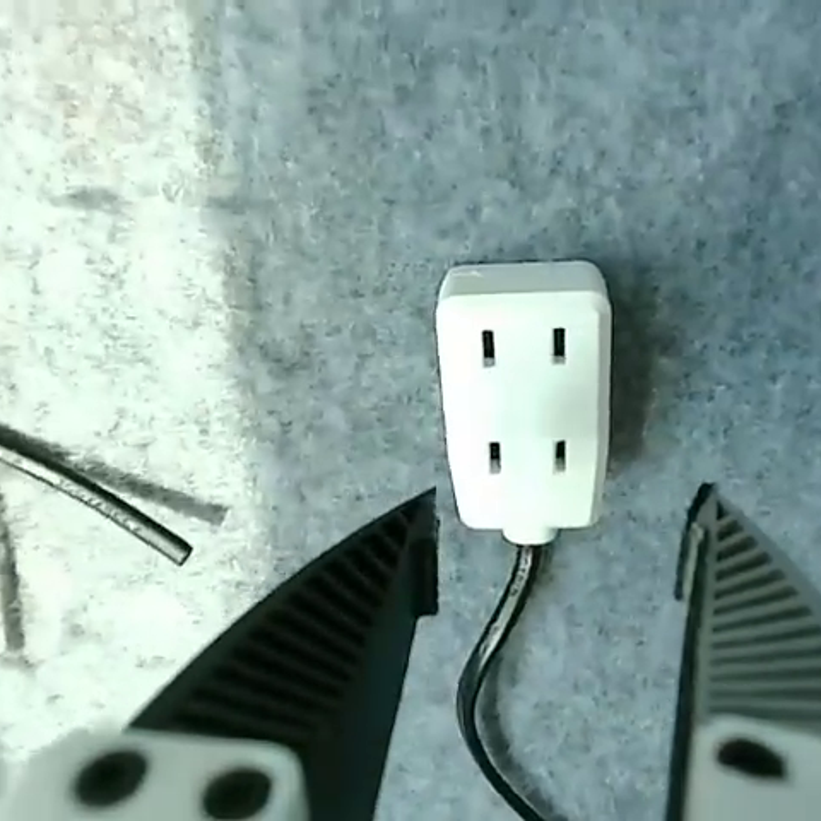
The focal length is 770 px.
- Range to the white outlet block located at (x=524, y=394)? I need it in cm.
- Approximately 13.6 centimeters.
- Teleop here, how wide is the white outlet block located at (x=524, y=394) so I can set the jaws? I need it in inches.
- Approximately 1.2 inches.
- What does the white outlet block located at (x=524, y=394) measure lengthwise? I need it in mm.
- Approximately 57 millimeters.
